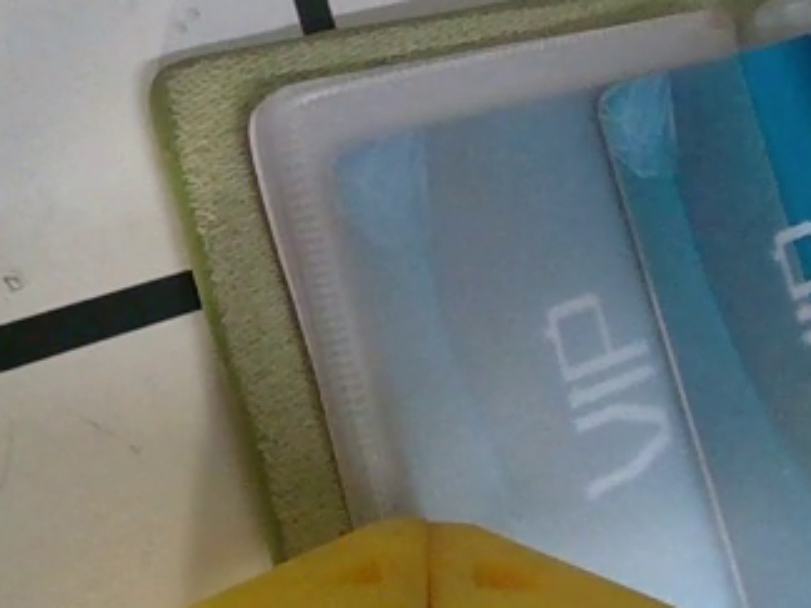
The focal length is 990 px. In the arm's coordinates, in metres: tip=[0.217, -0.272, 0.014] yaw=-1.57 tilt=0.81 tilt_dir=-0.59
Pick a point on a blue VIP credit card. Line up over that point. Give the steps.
Blue VIP credit card: pixel (789, 173)
Where the gripper would land: (383, 566)
Gap right in the image: about 0.046 m
Gap up in the image: about 0.043 m
Image right, in the arm's axes = (cos(yaw), sin(yaw)) = (cos(-1.57), sin(-1.57)) = (0.001, -1.000)
Image up, in the arm's axes = (-sin(yaw), cos(yaw)) = (1.000, 0.001)
Move = gap right * image right + gap up * image up = 0.046 * (0.001, -1.000) + 0.043 * (1.000, 0.001) = (0.043, -0.046) m
Goal = tip + move = (0.217, -0.272) + (0.043, -0.046) = (0.260, -0.318) m
Distance to move = sqrt(0.043^2 + (-0.046)^2) = 0.063 m
Lined up before the move (within 0.02 m)? 0.063 >= 0.02, so no
